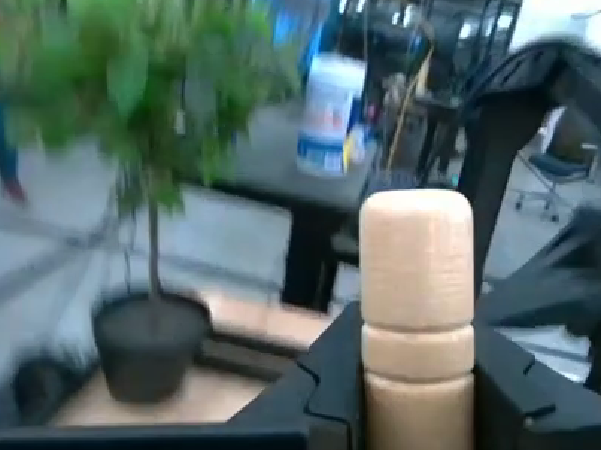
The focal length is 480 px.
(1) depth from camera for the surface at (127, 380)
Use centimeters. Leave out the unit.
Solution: 50.9
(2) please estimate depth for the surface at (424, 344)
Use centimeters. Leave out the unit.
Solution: 7.1
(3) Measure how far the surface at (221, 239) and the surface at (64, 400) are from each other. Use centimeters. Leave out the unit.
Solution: 239.8
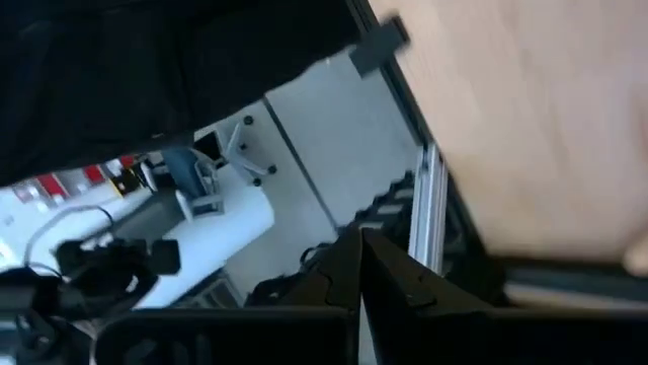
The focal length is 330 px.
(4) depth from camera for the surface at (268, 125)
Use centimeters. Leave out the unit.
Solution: 166.9
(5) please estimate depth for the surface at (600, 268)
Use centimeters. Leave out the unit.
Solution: 22.9
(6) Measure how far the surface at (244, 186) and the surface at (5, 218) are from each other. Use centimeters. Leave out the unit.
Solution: 111.7
